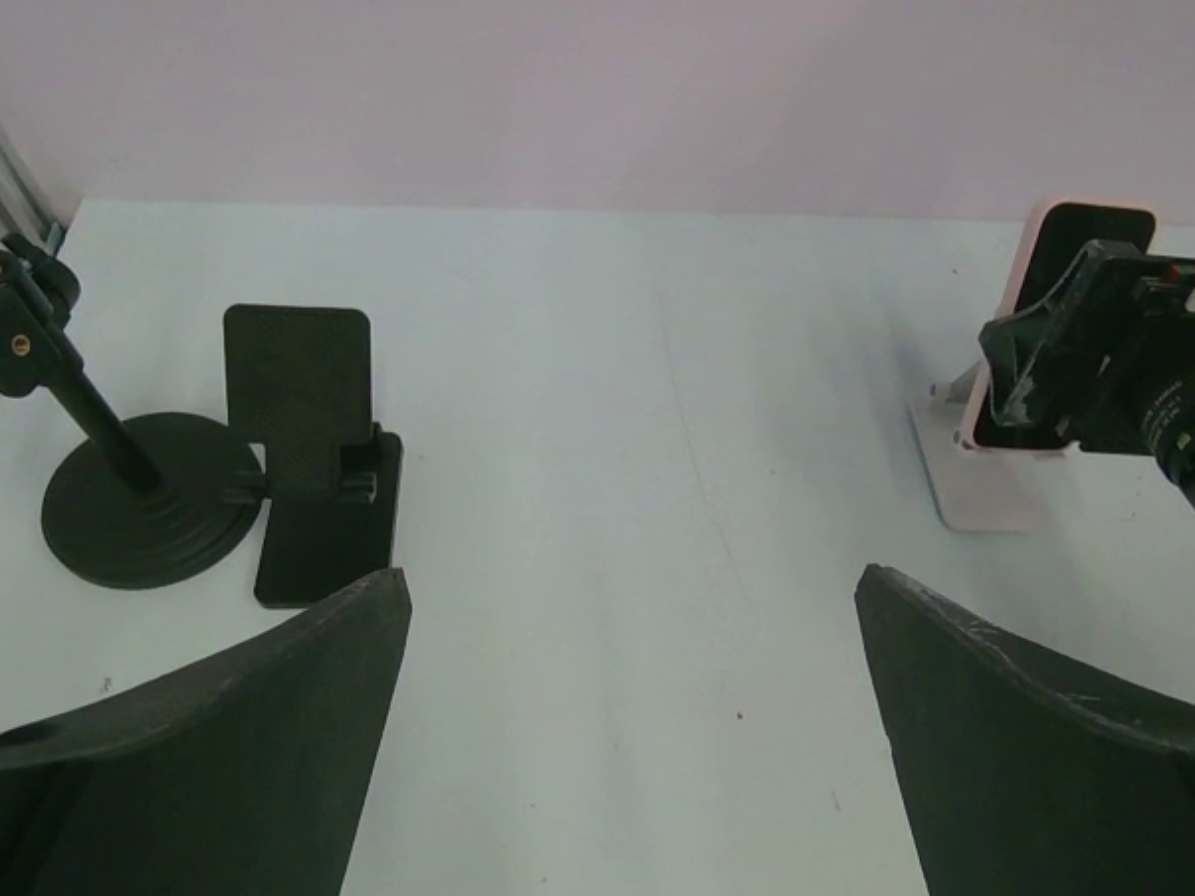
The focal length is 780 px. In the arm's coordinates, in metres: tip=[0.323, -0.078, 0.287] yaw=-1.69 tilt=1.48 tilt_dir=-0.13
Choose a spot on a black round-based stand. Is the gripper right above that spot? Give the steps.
Black round-based stand: pixel (129, 538)
Where the gripper would land: (572, 829)
Gap right in the image ≈ -0.248 m
Gap up in the image ≈ 0.138 m
Image right, in the arm's axes = (cos(yaw), sin(yaw)) = (cos(-1.69), sin(-1.69)) = (-0.119, -0.993)
Image up, in the arm's axes = (-sin(yaw), cos(yaw)) = (0.993, -0.119)
Move = gap right × image right + gap up × image up = -0.248 × (-0.119, -0.993) + 0.138 × (0.993, -0.119) = (0.167, 0.230) m
New position = tip + move = (0.323, -0.078) + (0.167, 0.230) = (0.490, 0.152) m
Distance to move = √(0.167² + 0.230²) = 0.284 m
Lined up (within 0.02 m)? 0.284 ≥ 0.02, so no
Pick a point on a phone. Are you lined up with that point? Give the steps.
Phone: pixel (1063, 224)
Where the gripper would land: (572, 829)
Gap right in the image ≈ 0.244 m
Gap up in the image ≈ 0.273 m
Image right, in the arm's axes = (cos(yaw), sin(yaw)) = (cos(-1.69), sin(-1.69)) = (-0.119, -0.993)
Image up, in the arm's axes = (-sin(yaw), cos(yaw)) = (0.993, -0.119)
Move = gap right × image right + gap up × image up = 0.244 × (-0.119, -0.993) + 0.273 × (0.993, -0.119) = (0.242, -0.275) m
New position = tip + move = (0.323, -0.078) + (0.242, -0.275) = (0.565, -0.353) m
Distance to move = √(0.242² + (-0.275)²) = 0.366 m
Lined up (within 0.02 m)? 0.366 ≥ 0.02, so no
